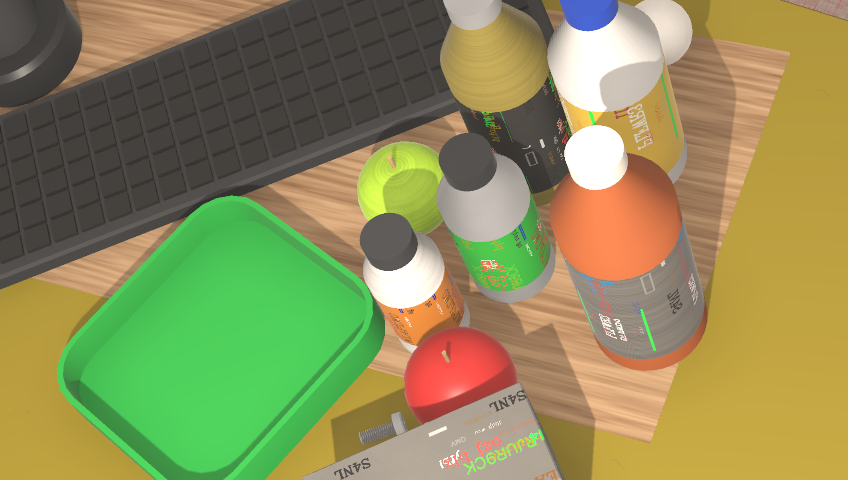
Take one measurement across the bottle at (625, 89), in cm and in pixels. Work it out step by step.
Physical span: about 6.2 cm
Edges: (562, 105), (669, 78)
Apparent span = sqrt((669 - 562)^2 + (105 - 78)^2) = 110 px
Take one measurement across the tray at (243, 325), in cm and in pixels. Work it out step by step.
Physical span: about 16.9 cm
Edges: (126, 454), (316, 246)
Apparent span = sqrt((316 - 126)^2 + (454 - 246)^2) = 282 px
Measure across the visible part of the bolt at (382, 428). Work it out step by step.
Physical span: about 2.9 cm
Edges: (359, 436), (404, 421)
Apparent span = sqrt((404 - 359)^2 + (436 - 421)^2) = 47 px
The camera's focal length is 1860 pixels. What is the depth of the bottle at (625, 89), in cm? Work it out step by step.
Distance from the camera = focal length * physical span / apparent span = 1860 * 6.2 / 110 = 104.8 cm
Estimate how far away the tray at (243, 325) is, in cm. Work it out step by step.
Distance from the camera = focal length * physical span / apparent span = 1860 * 16.9 / 282 = 111.5 cm
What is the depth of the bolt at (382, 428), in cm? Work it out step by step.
Distance from the camera = focal length * physical span / apparent span = 1860 * 2.9 / 47 = 114.8 cm
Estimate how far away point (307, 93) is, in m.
1.21
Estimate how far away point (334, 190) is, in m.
1.19
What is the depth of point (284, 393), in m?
1.12
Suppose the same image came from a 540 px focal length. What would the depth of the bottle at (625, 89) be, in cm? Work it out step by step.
Distance from the camera = focal length * physical span / apparent span = 540 * 6.2 / 110 = 30.4 cm
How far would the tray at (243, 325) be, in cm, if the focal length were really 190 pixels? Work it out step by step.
Distance from the camera = focal length * physical span / apparent span = 190 * 16.9 / 282 = 11.4 cm
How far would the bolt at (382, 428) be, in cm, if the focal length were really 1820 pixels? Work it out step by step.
Distance from the camera = focal length * physical span / apparent span = 1820 * 2.9 / 47 = 112.3 cm
